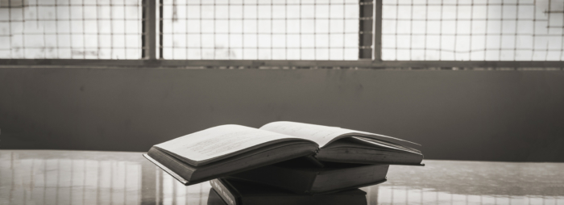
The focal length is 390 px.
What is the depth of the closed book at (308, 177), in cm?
54.3
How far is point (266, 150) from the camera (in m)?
0.530
